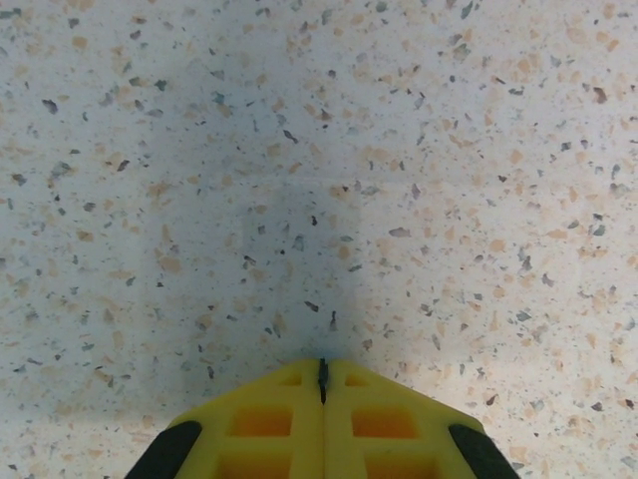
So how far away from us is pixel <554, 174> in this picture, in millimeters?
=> 96 mm
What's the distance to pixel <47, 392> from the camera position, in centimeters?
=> 9.2 cm
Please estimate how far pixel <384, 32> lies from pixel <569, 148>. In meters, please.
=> 0.055 m
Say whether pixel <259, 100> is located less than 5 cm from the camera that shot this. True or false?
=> False
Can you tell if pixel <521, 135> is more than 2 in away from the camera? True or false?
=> True
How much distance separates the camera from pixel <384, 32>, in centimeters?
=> 9.3 cm
